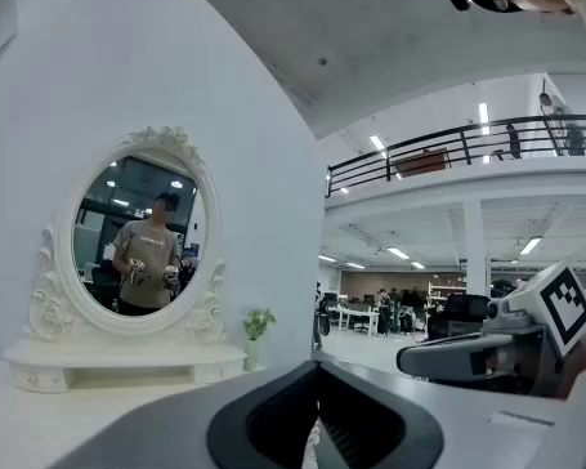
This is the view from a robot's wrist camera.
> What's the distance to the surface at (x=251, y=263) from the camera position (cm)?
86.5 centimeters, roughly.
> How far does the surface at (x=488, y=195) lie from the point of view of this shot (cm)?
About 177.6 centimeters from the camera.
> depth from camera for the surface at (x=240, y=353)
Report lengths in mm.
Somewhere near 621 millimeters.
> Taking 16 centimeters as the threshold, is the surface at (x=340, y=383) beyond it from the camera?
No
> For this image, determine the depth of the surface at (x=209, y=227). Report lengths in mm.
Roughly 754 millimeters from the viewpoint.
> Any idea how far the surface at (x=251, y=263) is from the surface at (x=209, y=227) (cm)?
Approximately 24.1 centimeters.
